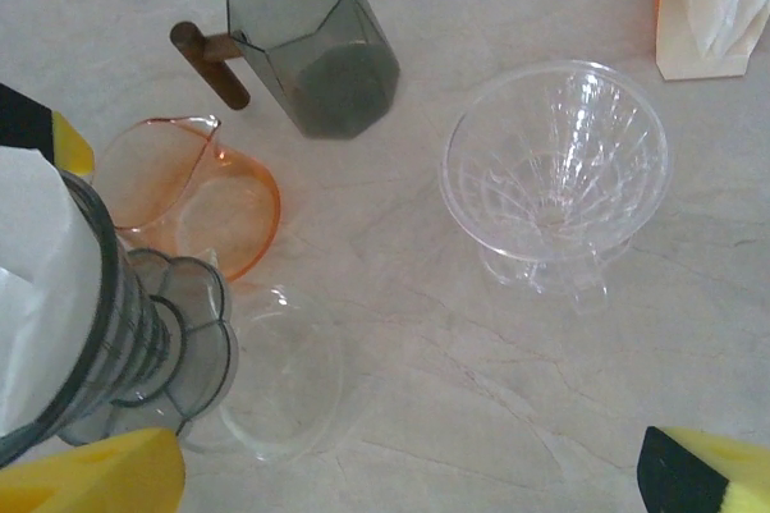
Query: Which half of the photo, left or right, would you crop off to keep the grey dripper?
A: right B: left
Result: A
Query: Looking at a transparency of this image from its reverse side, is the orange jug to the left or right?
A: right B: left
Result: A
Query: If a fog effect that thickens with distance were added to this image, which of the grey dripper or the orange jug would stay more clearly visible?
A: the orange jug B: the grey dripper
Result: B
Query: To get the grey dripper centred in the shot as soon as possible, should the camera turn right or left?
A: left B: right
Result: A
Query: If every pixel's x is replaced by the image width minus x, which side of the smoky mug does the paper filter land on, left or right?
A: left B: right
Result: B
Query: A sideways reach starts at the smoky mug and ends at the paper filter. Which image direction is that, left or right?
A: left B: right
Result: A
